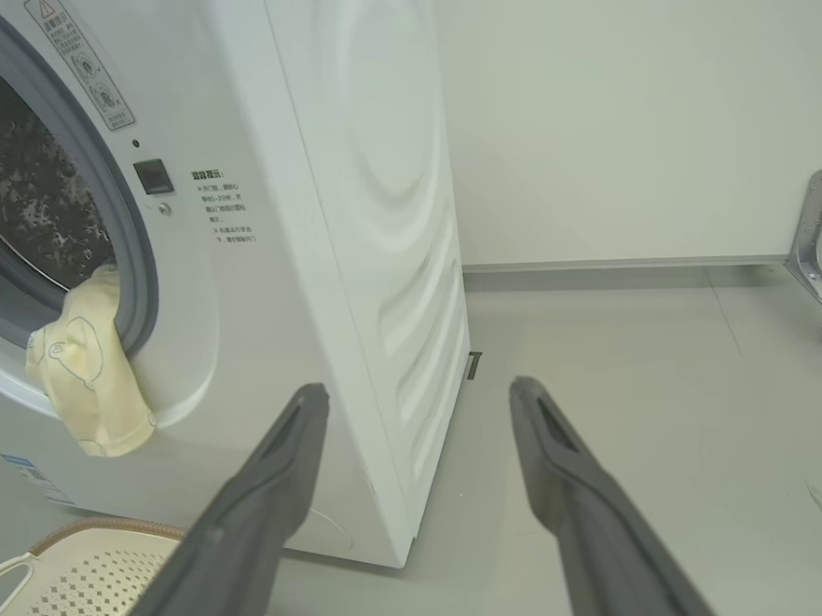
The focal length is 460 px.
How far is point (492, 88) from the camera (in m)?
0.80
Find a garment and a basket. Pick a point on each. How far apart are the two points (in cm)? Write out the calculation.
Garment: at (75, 362), depth: about 43.7 cm
Basket: at (97, 560), depth: about 52.0 cm
Difference across the image: about 24.2 cm
Depth difference = 52.0 - 43.7 = 8.3 cm
Straight-line distance = sqrt(difference across the image^2 + depth difference^2) = sqrt(24.2^2 + 8.3^2) = 25.6 cm
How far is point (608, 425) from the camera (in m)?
0.69
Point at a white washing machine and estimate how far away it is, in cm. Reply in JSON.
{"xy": [192, 138], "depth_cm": 26.6}
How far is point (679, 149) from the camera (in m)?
0.80
